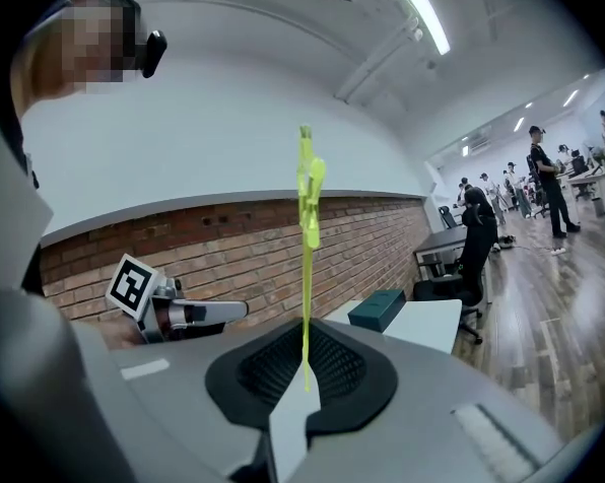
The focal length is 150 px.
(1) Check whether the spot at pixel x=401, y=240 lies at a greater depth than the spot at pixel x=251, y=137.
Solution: Yes.
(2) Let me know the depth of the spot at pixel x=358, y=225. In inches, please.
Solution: 44.2 inches.
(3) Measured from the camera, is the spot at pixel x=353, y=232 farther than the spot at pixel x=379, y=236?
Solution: No.
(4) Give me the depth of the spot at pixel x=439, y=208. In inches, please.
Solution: 89.8 inches.
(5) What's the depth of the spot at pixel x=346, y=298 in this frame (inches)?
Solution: 34.6 inches.
